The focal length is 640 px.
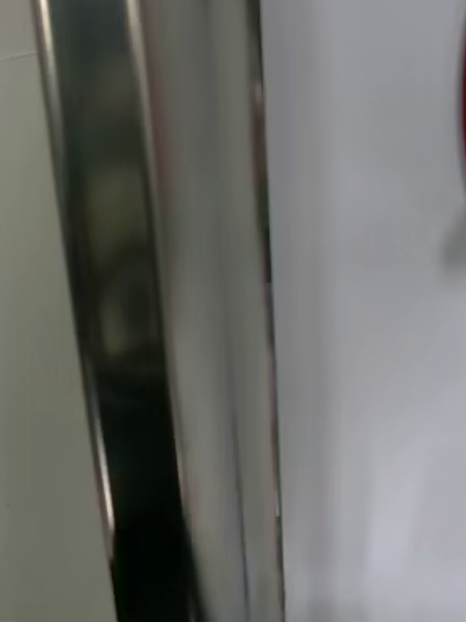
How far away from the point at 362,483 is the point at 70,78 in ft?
0.261

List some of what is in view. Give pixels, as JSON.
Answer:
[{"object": "metal tray", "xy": [155, 302]}]

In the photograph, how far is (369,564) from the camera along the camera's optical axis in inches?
4.48

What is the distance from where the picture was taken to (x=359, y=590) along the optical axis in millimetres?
116

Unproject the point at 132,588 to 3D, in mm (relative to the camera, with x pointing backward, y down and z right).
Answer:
(-80, 35, -13)

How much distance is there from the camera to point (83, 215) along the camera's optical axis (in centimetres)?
6.8

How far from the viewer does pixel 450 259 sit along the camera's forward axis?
0.098m

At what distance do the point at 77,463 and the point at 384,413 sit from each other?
5.6cm

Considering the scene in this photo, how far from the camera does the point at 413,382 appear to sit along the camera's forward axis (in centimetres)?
10.4

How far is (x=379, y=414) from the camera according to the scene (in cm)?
10.6

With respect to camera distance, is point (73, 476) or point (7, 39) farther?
point (73, 476)

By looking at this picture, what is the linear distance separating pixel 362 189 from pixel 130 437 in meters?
0.050

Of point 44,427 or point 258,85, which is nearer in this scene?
point 258,85

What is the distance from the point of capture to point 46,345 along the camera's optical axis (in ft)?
0.363

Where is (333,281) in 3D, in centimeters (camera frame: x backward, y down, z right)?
(-10.0, -0.4, 1.5)

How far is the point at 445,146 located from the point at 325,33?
0.076ft

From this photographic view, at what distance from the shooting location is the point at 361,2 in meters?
0.089

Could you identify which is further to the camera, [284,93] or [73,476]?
[73,476]
